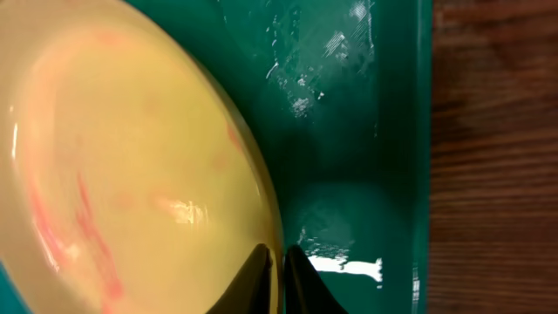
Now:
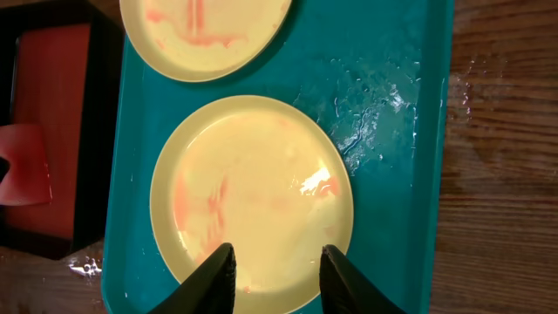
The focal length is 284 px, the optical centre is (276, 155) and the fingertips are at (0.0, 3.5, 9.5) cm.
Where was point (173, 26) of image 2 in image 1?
out of view
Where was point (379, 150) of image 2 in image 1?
[316, 83]
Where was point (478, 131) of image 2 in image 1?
[498, 8]
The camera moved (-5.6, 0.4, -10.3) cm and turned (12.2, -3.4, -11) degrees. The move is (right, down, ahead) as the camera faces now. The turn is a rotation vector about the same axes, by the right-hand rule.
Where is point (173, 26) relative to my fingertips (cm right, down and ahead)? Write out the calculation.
In image 1: out of view, so can't triangulate
Depth by eye: about 28.0 cm
Right of the camera: about -10.2 cm
Down from the camera: about -12.9 cm
From the fingertips = (right, down, depth) - fingertips = (-10.2, -12.9, 28.0) - (0.0, 3.5, 9.5) = (-10.2, -16.4, 18.5) cm
Between the fingers? no
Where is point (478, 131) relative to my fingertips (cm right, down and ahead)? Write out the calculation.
In image 1: (498, 8)
Lens distortion: small
With the camera's turn undone = (498, 8) rotated by (-12.2, 3.4, 11) degrees = (528, 117)
Disparity in x = 528 - 478 = 50 px
Pixels from centre = 528 - 276 = 252 px
Depth = (focal length * move right - pixels from centre * move ahead) / disparity = (284 * (-5.6) - 252 * (-10.3)) / 50 = (-1590.4 - (-2595.6)) / 50 = 1005.2 / 50 = 20.1 cm
Right of the camera: about 14.4 cm
Down from the camera: about -1.8 cm
From the fingertips = (right, down, depth) - fingertips = (14.4, -1.8, 20.1) - (0.0, 3.5, 9.5) = (14.4, -5.3, 10.6) cm
Between the fingers? no
